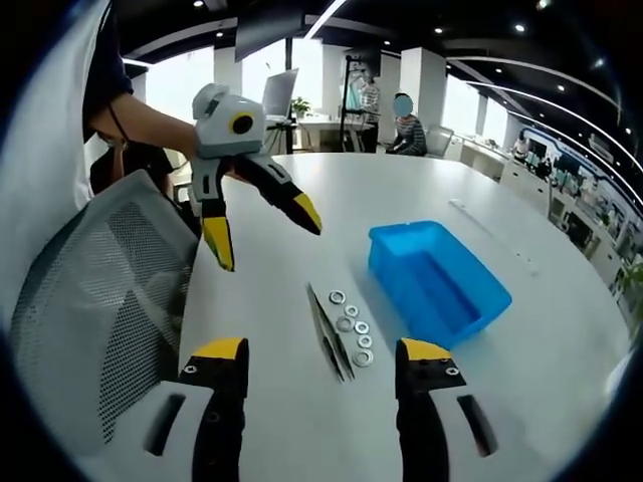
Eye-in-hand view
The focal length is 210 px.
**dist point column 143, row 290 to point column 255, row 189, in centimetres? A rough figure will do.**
Straight line: 36 centimetres.

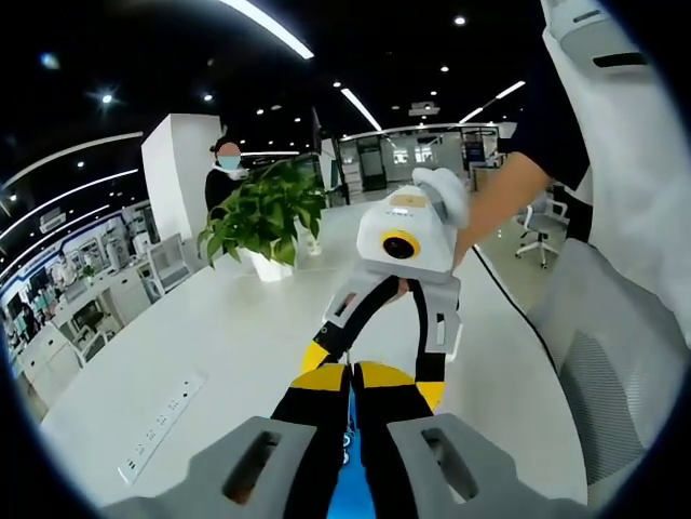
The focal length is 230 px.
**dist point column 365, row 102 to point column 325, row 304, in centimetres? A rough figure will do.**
Straight line: 486 centimetres.

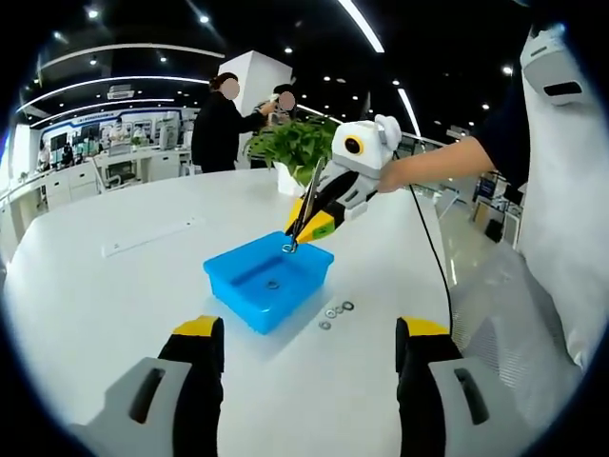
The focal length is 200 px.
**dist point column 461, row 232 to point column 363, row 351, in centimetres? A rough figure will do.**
Straight line: 438 centimetres.

